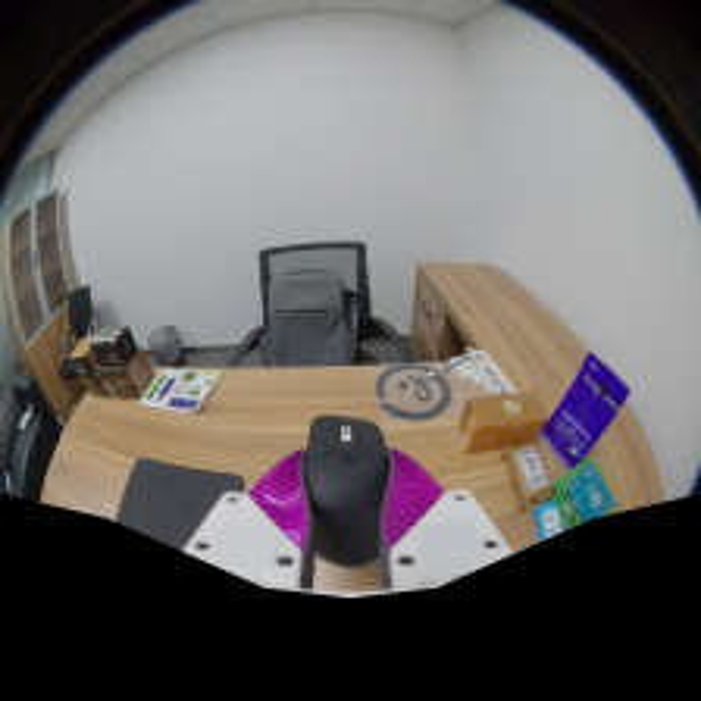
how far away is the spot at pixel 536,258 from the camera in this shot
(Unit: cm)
About 92.7 centimetres.
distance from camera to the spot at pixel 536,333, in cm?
About 74.1 centimetres.
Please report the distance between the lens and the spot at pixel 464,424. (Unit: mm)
About 444 millimetres.
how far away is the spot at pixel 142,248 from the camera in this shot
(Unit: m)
About 1.391 metres.
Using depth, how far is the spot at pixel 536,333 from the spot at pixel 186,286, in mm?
About 1973 millimetres.
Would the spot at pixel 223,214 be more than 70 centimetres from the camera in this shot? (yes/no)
Yes.
